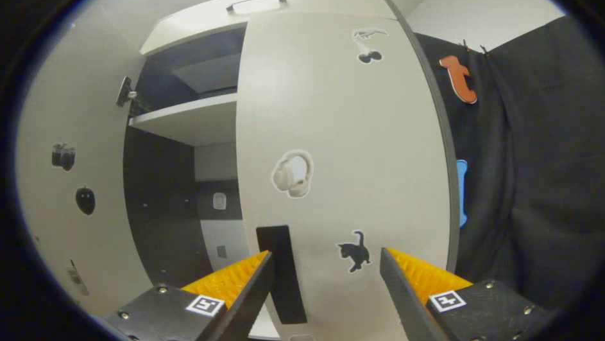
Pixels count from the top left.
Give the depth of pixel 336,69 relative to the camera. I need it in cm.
approximately 23.6 centimetres

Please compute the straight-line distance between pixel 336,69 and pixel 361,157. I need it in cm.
approximately 13.5 centimetres

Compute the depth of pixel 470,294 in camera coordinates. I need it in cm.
approximately 5.6 centimetres

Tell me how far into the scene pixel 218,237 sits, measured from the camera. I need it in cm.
approximately 55.1 centimetres

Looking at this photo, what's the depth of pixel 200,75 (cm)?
approximately 43.5 centimetres

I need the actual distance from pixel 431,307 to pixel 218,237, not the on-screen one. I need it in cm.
approximately 60.2 centimetres

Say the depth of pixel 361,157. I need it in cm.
approximately 22.8 centimetres

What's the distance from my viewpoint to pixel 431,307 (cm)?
approximately 6.0 centimetres

